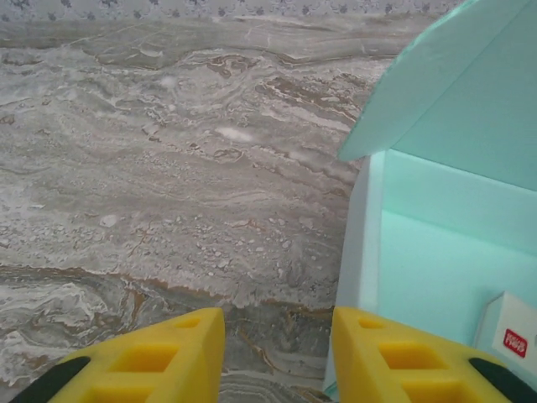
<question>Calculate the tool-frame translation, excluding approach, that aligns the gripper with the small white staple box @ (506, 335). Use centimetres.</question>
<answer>9.2 right and 3.3 down</answer>
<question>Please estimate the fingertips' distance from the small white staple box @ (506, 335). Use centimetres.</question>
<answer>10.1</answer>
